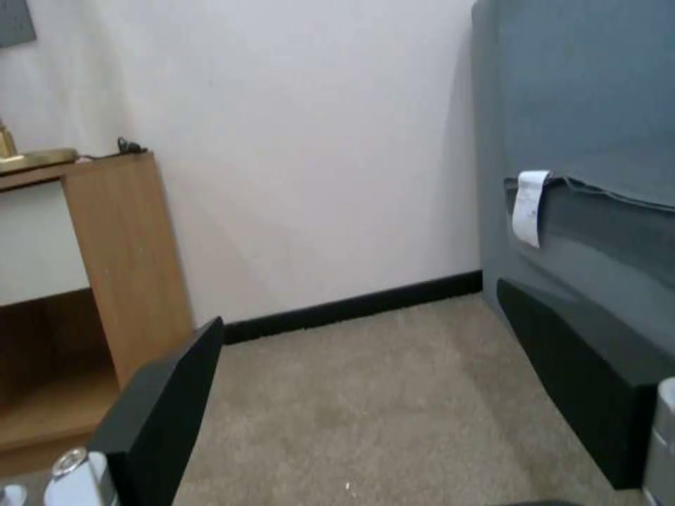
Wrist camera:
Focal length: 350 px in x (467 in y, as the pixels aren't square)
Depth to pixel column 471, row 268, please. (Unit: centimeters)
~95.5 cm
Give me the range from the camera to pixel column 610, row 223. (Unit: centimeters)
~41.2 cm
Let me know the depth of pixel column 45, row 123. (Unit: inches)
~34.0 in
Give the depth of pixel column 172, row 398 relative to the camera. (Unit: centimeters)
~9.2 cm
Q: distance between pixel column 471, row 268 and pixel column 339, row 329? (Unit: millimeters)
~387 mm
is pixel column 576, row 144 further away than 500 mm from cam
Yes
